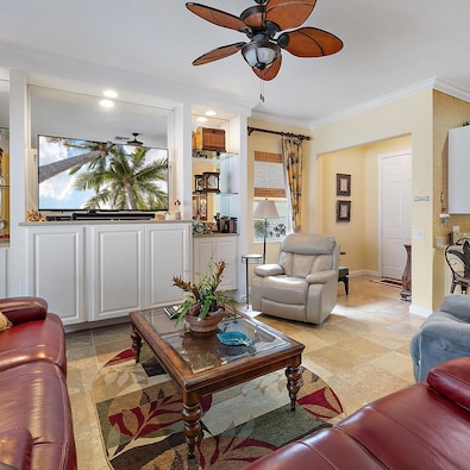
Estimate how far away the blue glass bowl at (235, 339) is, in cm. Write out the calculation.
Endpoints: (218, 339), (252, 339)
Physical size: about 22.0 cm
Size in the image = 252 - 218 = 34 px
Focal length: about 320 px
Distance = focal length * physical size / size in the image = 320 * 22.0 / 34 = 207.1 cm
